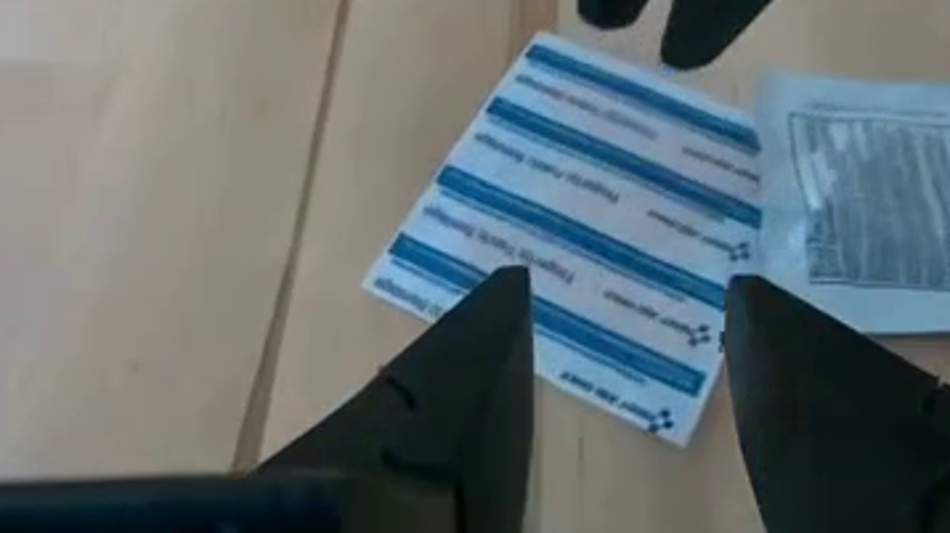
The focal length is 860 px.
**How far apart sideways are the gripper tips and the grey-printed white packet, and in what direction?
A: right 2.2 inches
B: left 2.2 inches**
A

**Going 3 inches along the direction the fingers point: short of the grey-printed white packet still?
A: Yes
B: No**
B

